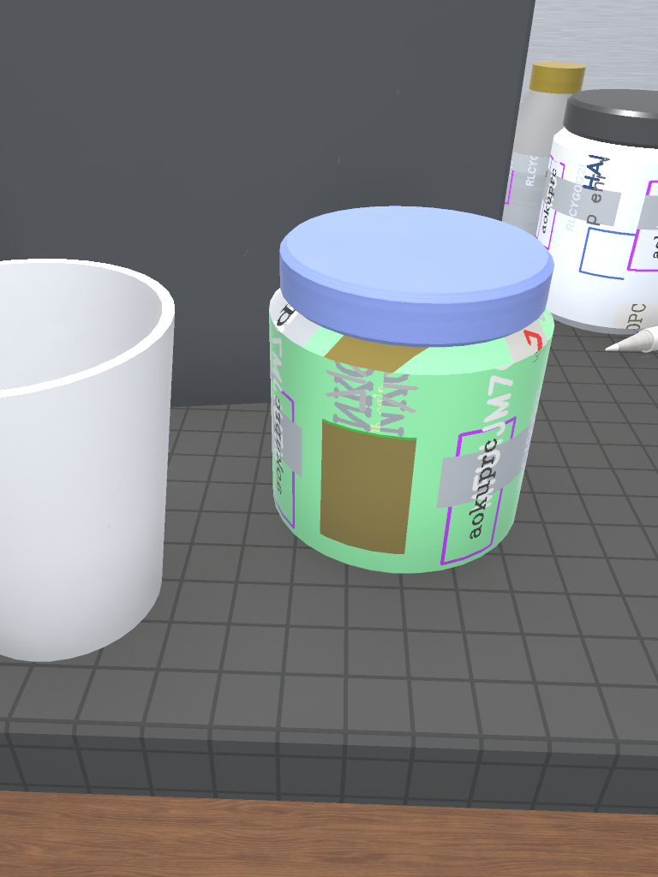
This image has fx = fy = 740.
| the point at (482, 825) camera distance (inches) | 41 |
| the jar near (405, 383) camera distance (inches) | 7 |
| the point at (511, 220) camera distance (inches) | 18 |
| the point at (556, 280) camera distance (inches) | 15 |
| the point at (8, 185) camera distance (inches) | 10 |
| the point at (465, 19) camera distance (inches) | 10 |
